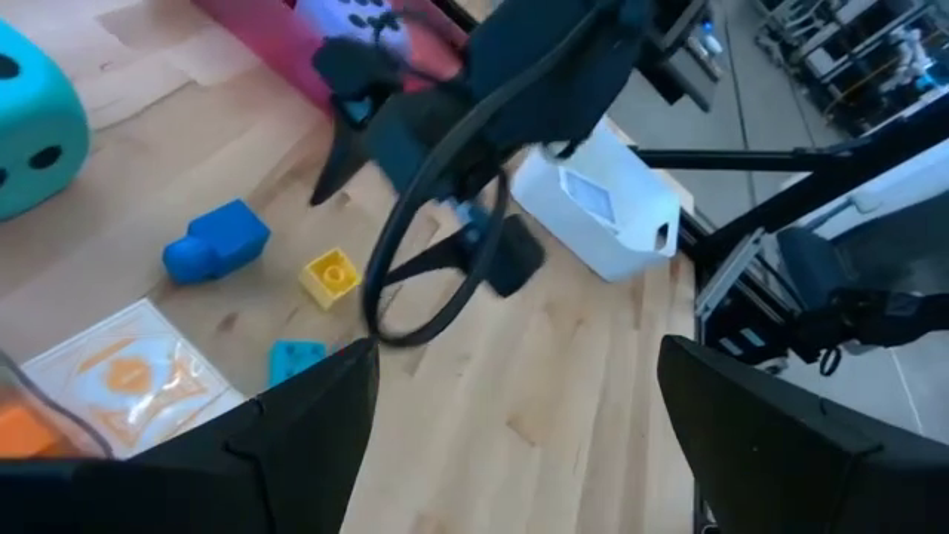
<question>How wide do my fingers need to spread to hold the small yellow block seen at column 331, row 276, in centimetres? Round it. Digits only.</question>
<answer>4</answer>
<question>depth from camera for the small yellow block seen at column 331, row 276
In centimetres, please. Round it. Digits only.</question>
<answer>35</answer>
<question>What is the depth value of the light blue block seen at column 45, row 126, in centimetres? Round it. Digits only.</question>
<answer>24</answer>
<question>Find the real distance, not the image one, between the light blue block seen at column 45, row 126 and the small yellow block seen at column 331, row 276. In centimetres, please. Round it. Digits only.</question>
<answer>17</answer>
